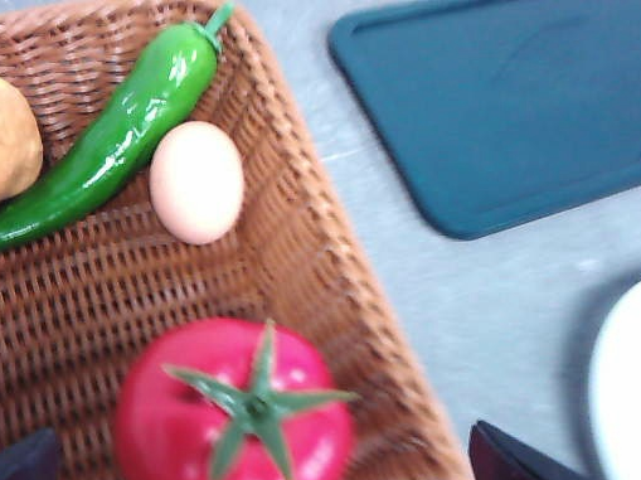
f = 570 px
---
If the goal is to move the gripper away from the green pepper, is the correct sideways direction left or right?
Right.

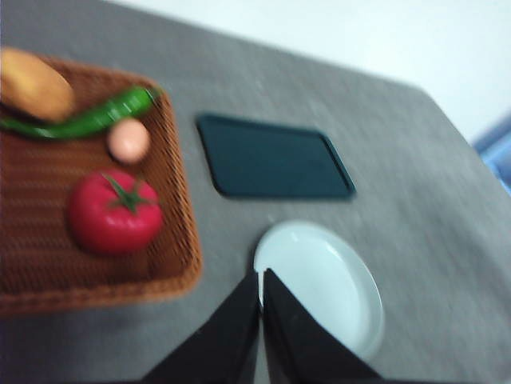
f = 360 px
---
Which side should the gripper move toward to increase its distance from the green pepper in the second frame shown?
Right.

